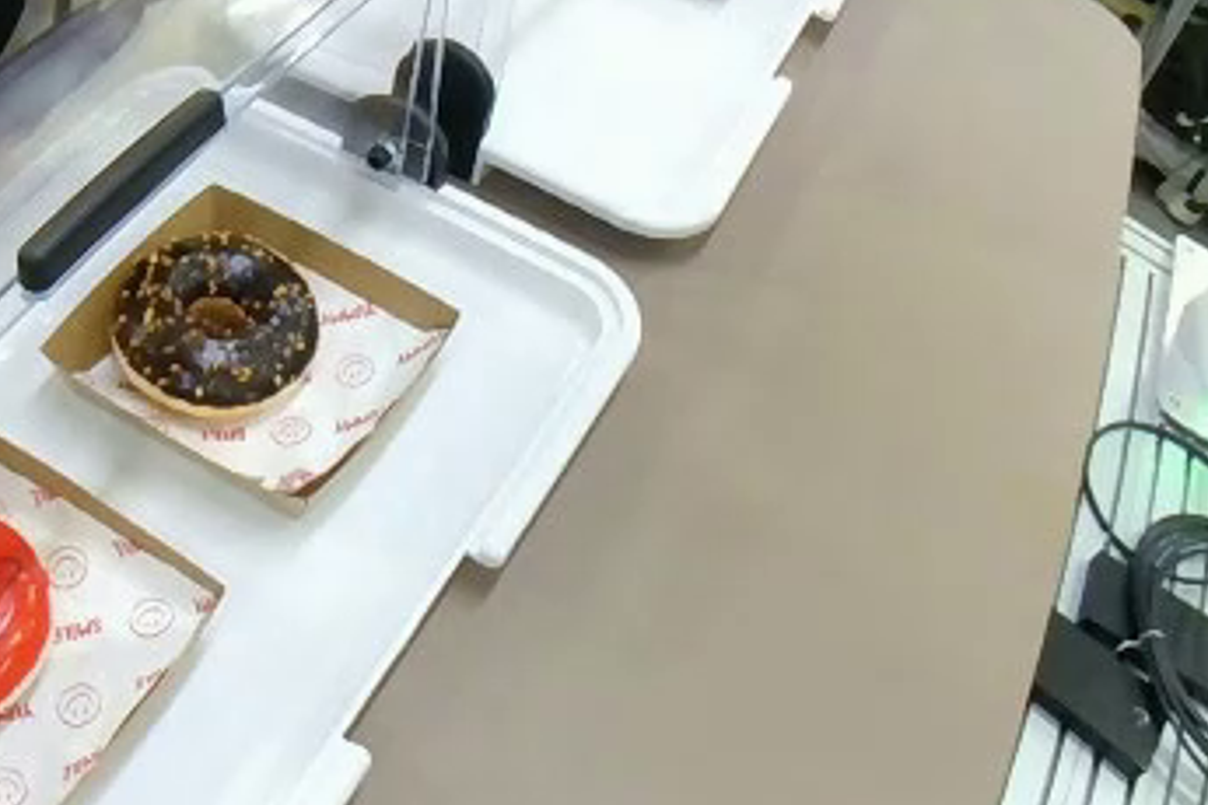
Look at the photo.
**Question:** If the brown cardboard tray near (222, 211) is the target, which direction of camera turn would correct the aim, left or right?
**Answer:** left

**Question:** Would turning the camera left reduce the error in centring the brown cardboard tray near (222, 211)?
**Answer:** yes

